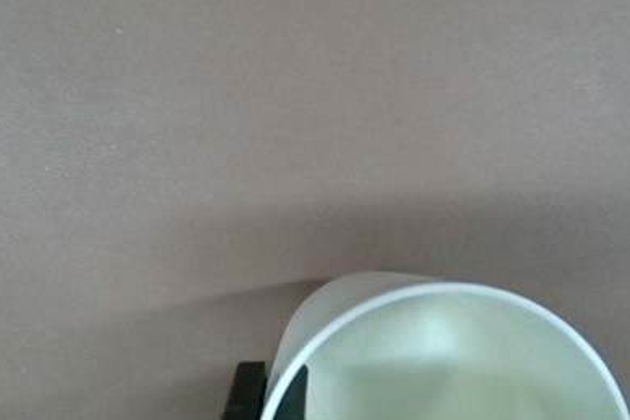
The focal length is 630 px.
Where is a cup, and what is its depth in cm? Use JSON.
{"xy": [453, 369], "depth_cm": 19.0}
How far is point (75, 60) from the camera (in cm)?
20.4
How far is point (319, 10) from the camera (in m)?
0.212
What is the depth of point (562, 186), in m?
0.220
